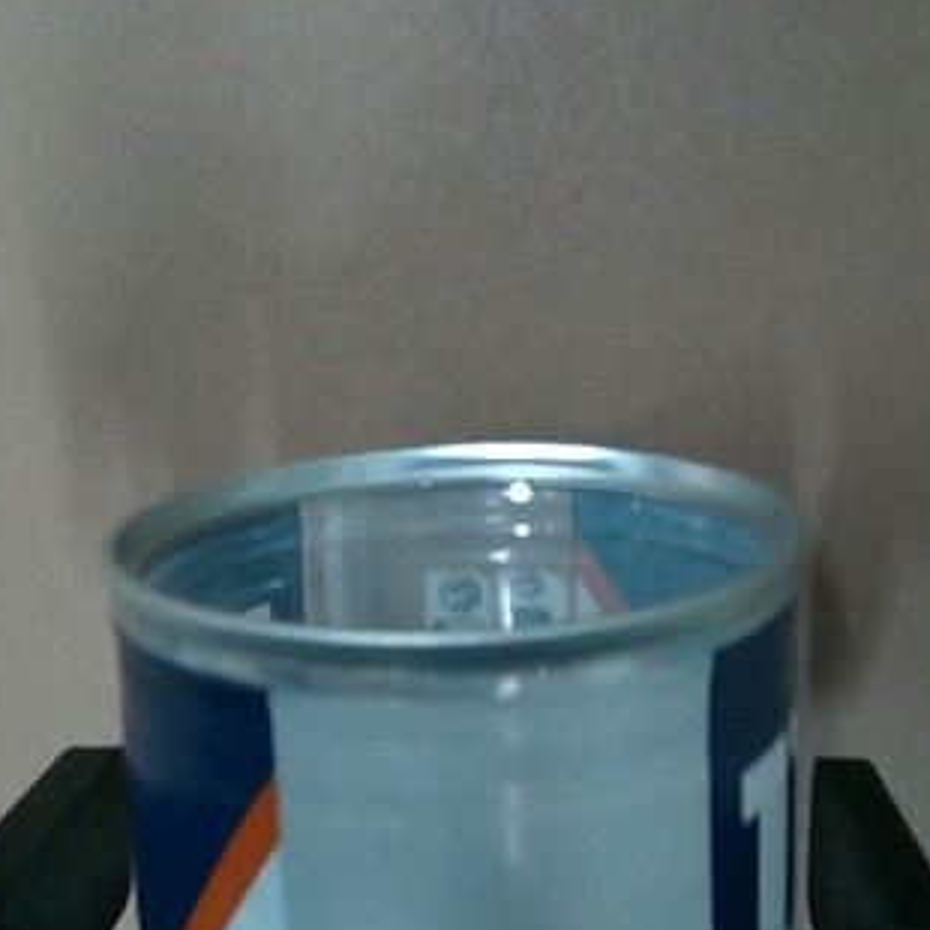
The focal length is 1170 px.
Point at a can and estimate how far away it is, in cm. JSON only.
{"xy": [457, 700], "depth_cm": 9.3}
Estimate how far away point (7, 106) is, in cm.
16.4
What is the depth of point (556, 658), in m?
0.094
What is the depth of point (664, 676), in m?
0.098
